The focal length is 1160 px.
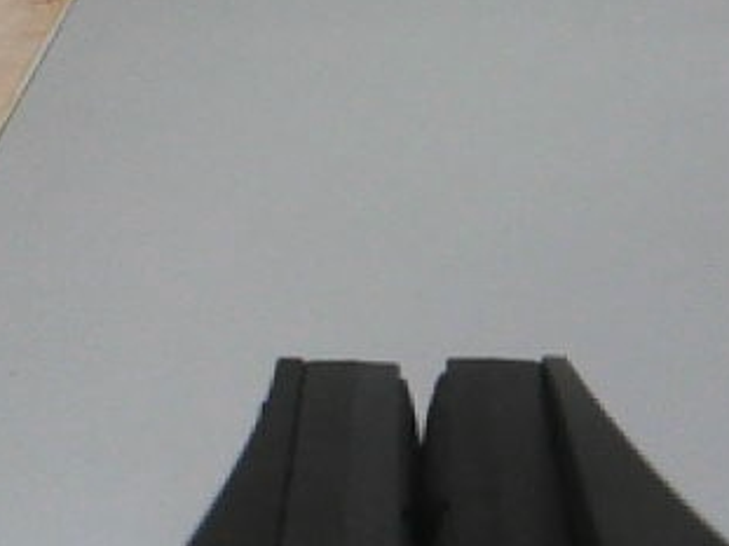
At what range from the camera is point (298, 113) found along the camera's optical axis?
1753 mm

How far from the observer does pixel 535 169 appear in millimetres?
1621

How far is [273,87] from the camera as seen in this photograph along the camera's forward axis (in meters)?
1.810

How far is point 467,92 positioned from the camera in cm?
177.2

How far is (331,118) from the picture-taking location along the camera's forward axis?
5.702 ft

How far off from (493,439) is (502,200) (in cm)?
145.9

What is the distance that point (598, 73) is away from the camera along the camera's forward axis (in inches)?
70.55

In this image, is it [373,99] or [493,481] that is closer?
[493,481]

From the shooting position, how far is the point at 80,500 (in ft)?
4.109

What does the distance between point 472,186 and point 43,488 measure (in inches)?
26.72

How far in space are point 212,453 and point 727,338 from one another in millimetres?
600

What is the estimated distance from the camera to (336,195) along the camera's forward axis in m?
1.602

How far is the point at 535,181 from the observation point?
1599mm

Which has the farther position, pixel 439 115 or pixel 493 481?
pixel 439 115

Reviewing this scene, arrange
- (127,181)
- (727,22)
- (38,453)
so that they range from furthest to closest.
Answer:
(727,22) → (127,181) → (38,453)

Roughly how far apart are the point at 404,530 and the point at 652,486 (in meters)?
0.026

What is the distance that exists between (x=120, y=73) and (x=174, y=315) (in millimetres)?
579

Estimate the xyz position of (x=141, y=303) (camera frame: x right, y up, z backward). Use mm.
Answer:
(-274, -36, -1465)

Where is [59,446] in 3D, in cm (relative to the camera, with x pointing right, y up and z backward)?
(-32.7, -18.4, -130.6)

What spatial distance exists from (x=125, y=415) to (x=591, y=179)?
0.698m

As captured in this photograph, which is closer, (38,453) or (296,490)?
(296,490)

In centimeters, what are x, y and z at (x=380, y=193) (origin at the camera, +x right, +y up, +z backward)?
(2.3, 11.0, -160.1)

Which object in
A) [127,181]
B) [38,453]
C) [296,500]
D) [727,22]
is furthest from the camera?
[727,22]
